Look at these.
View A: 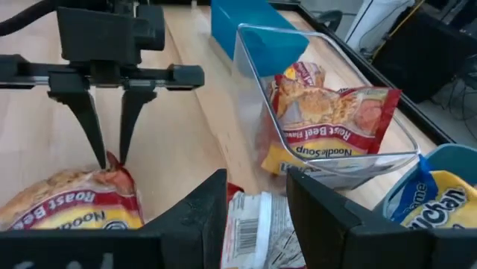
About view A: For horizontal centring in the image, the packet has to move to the right.
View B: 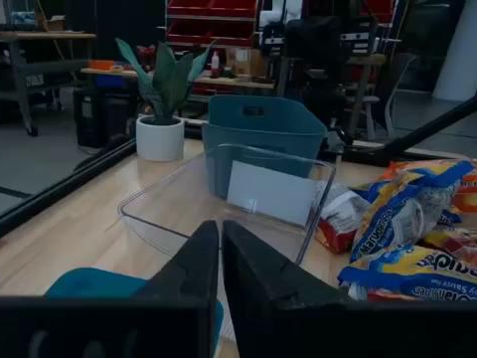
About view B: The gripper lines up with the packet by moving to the right.
